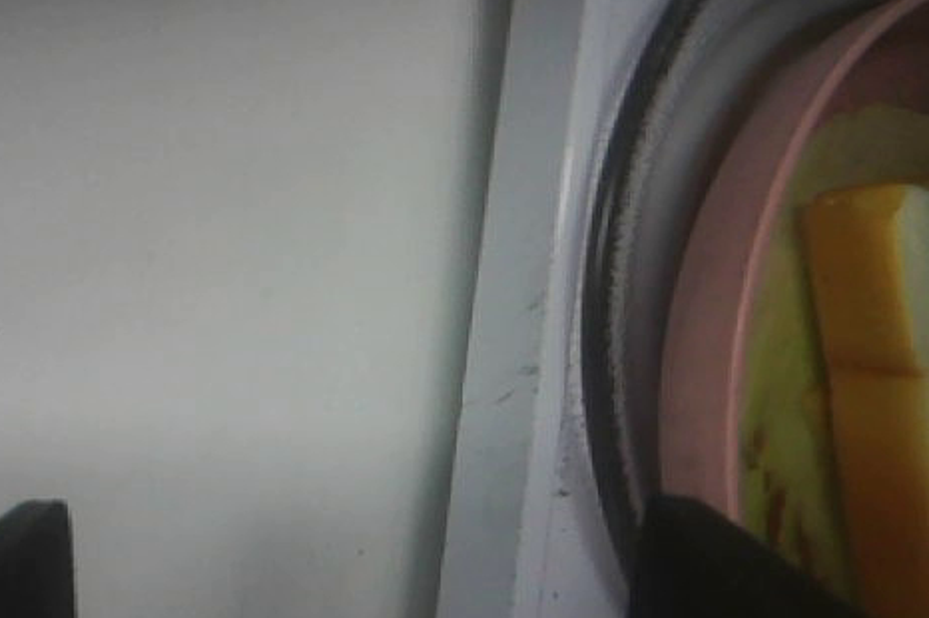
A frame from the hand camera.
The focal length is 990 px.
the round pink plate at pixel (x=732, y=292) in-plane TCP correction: 8 cm to the right; 0 cm up
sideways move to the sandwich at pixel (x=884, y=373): 11 cm to the right
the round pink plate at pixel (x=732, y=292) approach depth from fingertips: 9 cm
